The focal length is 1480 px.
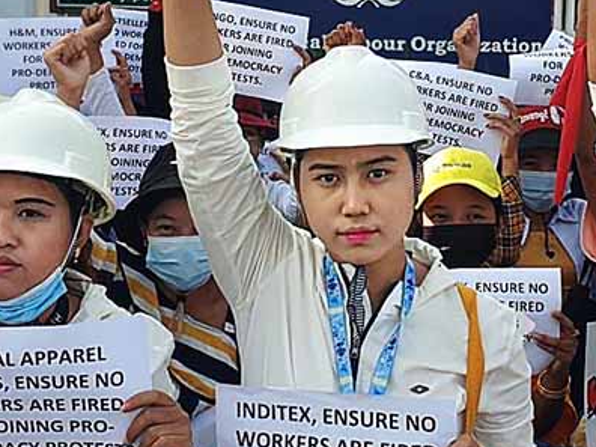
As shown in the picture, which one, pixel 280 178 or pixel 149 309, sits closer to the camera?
pixel 149 309

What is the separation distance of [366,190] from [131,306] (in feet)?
4.63

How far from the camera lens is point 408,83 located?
11.6 feet

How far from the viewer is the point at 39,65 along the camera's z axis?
18.7 ft

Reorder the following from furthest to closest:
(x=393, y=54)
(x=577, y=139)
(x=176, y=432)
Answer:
(x=393, y=54) > (x=577, y=139) > (x=176, y=432)

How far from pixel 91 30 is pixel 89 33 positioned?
0.06 feet

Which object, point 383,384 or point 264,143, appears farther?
point 264,143

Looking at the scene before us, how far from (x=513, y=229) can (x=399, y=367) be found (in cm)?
189

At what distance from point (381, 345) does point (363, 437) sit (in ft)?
0.77

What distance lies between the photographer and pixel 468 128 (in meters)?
5.48

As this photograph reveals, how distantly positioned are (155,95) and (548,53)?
1.63 metres

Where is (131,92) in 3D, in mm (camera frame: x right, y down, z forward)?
(-665, -524, 5922)

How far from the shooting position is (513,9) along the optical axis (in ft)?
25.7

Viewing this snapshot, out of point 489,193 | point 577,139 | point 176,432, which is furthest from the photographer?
point 489,193

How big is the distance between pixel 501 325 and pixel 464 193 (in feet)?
5.16

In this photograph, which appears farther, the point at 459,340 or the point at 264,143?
the point at 264,143

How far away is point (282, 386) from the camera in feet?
11.1

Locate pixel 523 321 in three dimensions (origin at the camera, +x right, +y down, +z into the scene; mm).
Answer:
(706, 307, 4618)

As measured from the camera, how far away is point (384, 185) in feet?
11.1

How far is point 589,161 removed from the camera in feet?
13.4

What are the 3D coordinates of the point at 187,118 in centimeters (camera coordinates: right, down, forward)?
(-25, -24, 341)

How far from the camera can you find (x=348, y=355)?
134 inches

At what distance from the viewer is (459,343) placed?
3411 millimetres
